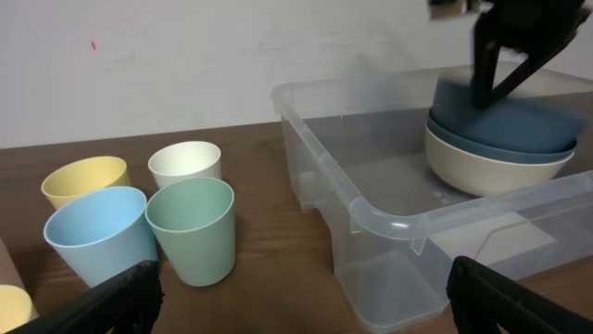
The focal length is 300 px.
Given the location of the light blue cup seen at <114, 246>, the move that brings the white cup seen at <188, 160> there in camera terms is 14 mm to the left, 71 mm down and 126 mm back.
The photo shows the white cup seen at <188, 160>, relative to the container seen at <406, 223>, on the left.
Left/right direction to push the pale green cup seen at <190, 212> to the yellow cup seen at <95, 173>: left.
Compared with the light blue cup seen at <114, 246>, the container seen at <406, 223> is, in distance from the camera, closer.
Toward the yellow cup seen at <95, 173>, the light blue cup seen at <114, 246> must move in the image in this vertical direction: up.
the container seen at <406, 223> is the destination; in depth from the camera, the pale green cup seen at <190, 212> goes closer
The pale green cup seen at <190, 212> is the target; the vertical direction the white cup seen at <188, 160> needs to travel in the image is down.
In this shot, the vertical image direction of the container seen at <406, 223> with respect to the white cup seen at <188, 160> is down.
